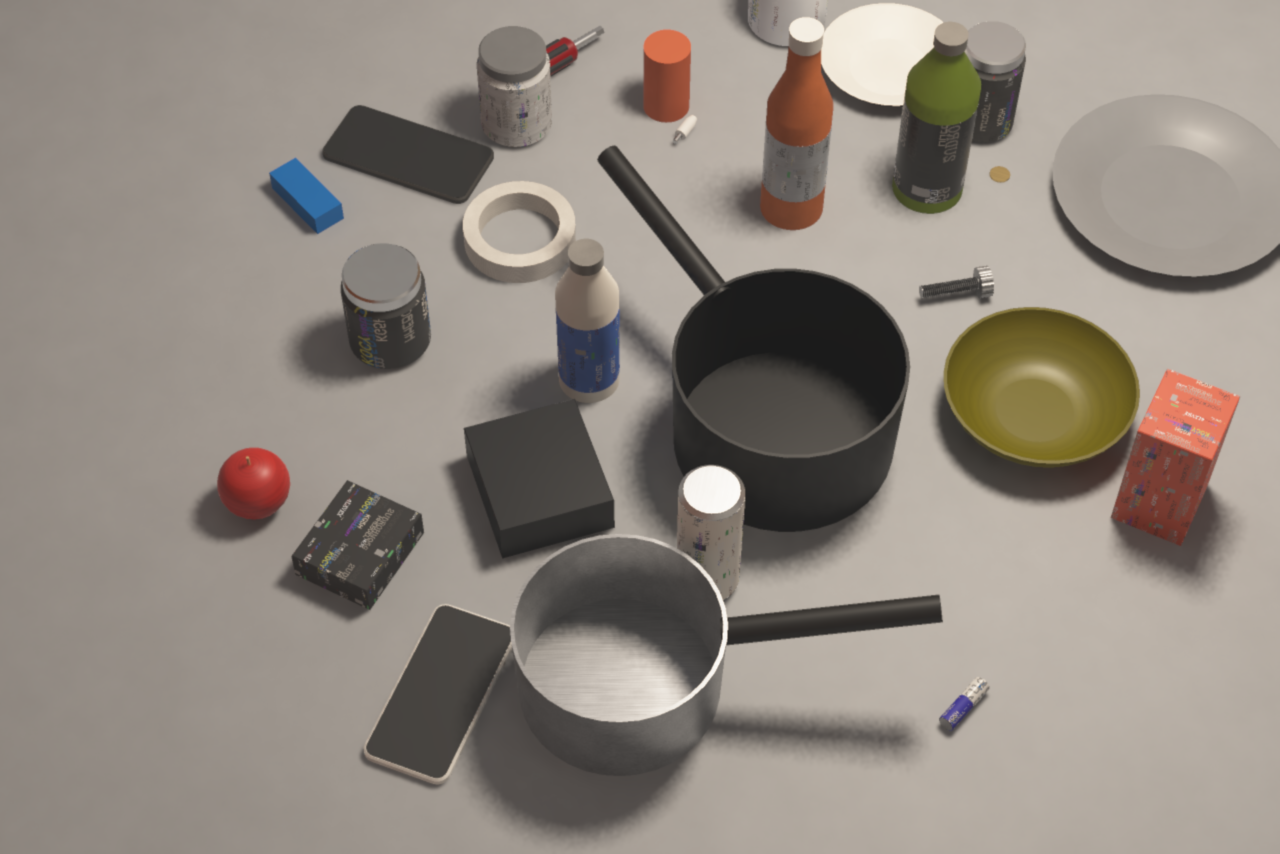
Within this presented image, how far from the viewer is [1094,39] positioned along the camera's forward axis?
2.264 m

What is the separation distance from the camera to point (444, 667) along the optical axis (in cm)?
183.0

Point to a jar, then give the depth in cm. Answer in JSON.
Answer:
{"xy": [996, 77], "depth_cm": 210.4}

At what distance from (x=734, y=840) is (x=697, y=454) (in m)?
0.330

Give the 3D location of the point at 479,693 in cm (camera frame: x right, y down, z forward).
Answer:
(-13.0, 21.6, 181.6)

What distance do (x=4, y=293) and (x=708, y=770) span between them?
31.69 inches

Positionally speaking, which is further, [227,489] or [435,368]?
[435,368]

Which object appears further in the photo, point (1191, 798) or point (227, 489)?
point (227, 489)

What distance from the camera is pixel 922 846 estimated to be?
5.733 ft

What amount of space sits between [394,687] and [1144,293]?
78.6 cm

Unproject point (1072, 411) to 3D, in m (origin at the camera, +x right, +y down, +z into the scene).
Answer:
(0.383, -0.014, 1.988)

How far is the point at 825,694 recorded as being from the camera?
1.826 metres

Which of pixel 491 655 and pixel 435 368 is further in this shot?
pixel 435 368

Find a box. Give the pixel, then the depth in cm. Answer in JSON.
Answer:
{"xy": [358, 544], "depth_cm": 187.3}

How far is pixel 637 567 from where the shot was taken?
1.833 meters

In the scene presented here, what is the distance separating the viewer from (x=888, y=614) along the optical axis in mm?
1735

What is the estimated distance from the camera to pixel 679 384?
1.866 metres

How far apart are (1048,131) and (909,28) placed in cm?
18.3

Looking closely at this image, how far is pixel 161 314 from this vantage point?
80.90 inches
